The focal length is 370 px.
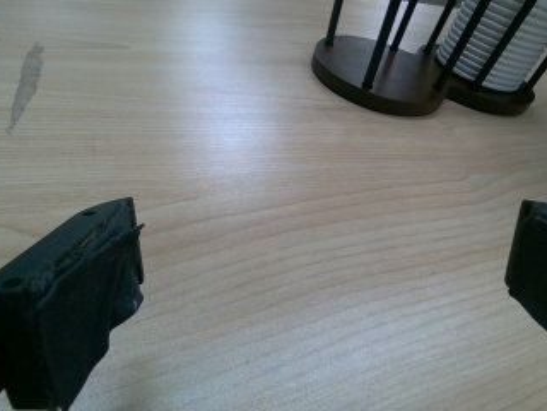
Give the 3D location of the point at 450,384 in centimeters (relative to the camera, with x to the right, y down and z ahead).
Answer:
(6.2, 6.2, 12.7)

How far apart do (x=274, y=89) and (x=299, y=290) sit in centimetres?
15.4

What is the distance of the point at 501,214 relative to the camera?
0.660ft

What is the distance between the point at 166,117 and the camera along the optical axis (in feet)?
0.67

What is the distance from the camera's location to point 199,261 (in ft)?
0.47

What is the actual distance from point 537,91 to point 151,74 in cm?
35.9

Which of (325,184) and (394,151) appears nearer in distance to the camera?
(325,184)

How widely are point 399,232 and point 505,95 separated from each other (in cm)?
20.5

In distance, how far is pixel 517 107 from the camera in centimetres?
29.3

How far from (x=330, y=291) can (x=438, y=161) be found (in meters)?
0.13

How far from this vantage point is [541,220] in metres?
0.07

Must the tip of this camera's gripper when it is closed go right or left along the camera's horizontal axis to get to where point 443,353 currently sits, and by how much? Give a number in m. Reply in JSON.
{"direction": "right", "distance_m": 0.050}

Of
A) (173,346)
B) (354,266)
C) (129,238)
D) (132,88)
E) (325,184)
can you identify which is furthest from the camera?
(132,88)

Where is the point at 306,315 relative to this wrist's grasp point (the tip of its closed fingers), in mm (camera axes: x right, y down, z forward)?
(-1, 33, 23)

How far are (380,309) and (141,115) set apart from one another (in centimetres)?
15.5

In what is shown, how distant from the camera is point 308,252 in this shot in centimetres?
15.7

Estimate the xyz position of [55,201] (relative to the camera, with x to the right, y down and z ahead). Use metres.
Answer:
(-0.088, -0.002, 0.151)

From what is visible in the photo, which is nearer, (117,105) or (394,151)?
(117,105)

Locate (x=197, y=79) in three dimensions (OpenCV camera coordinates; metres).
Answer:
(-0.049, -0.081, 0.241)

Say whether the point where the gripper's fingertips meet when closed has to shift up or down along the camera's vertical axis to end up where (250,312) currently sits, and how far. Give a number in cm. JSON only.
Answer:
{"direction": "down", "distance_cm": 3.1}

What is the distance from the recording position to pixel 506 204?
0.21 metres

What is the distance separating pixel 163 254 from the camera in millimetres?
143

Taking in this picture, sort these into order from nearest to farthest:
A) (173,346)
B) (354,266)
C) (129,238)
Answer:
1. (129,238)
2. (173,346)
3. (354,266)

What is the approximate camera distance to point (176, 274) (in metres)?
0.14

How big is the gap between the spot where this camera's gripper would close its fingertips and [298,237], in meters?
0.05

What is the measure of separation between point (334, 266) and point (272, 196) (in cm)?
4.6
